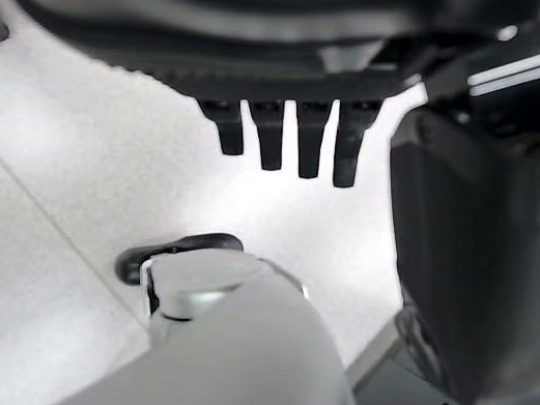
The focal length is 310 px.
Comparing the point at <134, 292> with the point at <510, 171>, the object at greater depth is the point at <134, 292>.
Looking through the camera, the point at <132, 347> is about four hundred eighty-six millimetres away.
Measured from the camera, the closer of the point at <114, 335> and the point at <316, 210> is the point at <114, 335>.
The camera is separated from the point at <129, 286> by four hundred eighty-five millimetres.
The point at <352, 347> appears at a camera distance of five hundred ninety-four millimetres.
